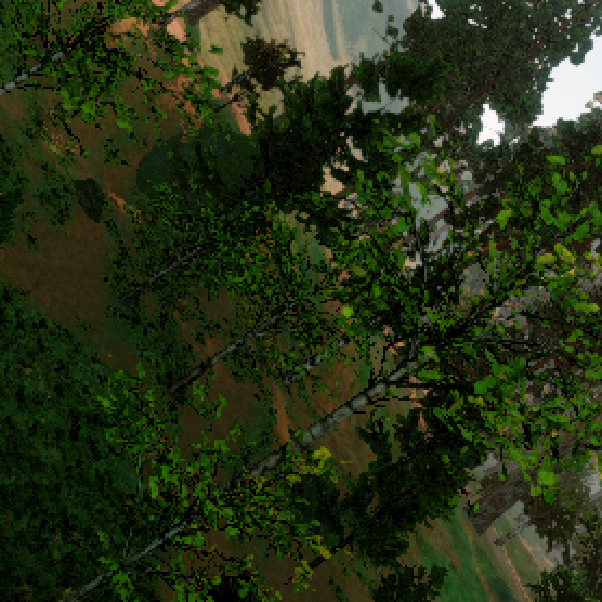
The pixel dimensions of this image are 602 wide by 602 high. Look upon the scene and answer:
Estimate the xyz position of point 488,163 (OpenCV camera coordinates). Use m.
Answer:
(12.90, -9.67, 45.85)

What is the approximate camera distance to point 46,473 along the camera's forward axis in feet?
48.7

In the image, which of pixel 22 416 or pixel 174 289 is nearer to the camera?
pixel 22 416

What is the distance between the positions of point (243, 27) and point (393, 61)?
33796 millimetres

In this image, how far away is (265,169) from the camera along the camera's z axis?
27.5 metres

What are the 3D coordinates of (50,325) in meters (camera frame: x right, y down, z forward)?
(-6.34, 0.43, 18.55)

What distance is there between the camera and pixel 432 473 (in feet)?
77.9

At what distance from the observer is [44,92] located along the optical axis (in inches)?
1026

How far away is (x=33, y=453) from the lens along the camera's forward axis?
14.6 metres

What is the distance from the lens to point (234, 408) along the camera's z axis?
26.3m

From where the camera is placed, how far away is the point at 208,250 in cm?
2375

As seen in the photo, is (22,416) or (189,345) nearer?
(22,416)

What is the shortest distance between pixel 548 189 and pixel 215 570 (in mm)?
13363

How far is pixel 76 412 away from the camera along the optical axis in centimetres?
1744

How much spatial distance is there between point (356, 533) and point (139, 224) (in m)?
15.0

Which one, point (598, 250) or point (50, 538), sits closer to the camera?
point (50, 538)

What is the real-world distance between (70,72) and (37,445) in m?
7.55

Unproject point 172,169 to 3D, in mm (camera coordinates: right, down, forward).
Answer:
(-5869, -6267, 31752)

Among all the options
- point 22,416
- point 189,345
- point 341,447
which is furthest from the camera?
point 341,447

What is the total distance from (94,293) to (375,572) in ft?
57.2

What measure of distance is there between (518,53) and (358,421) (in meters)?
30.5

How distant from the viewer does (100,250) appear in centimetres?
2380

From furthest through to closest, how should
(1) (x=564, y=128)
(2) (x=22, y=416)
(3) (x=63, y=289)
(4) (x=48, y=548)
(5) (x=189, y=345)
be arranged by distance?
1. (1) (x=564, y=128)
2. (5) (x=189, y=345)
3. (3) (x=63, y=289)
4. (2) (x=22, y=416)
5. (4) (x=48, y=548)
